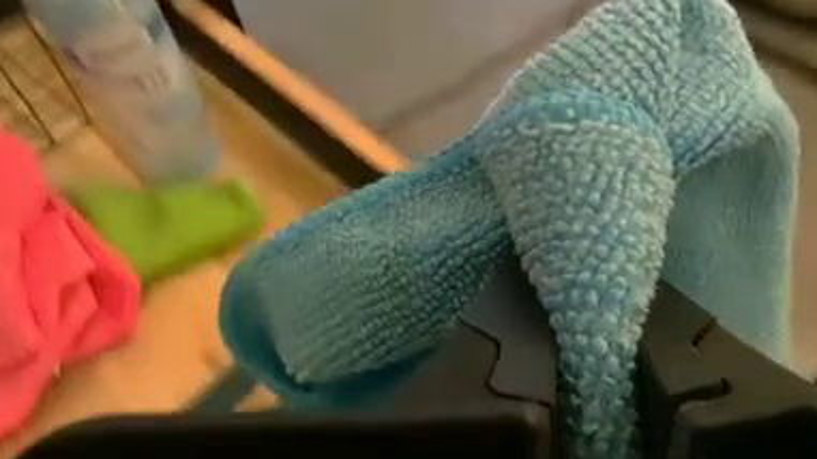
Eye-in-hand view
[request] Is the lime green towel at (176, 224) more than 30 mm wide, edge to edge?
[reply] Yes.
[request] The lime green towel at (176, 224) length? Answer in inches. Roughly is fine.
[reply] 4 in.
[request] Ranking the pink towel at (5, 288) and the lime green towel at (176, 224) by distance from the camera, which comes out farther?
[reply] The lime green towel.
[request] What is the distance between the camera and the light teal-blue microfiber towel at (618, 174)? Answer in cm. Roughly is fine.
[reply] 9 cm.
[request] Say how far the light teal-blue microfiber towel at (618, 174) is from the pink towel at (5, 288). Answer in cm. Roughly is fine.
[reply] 42 cm.
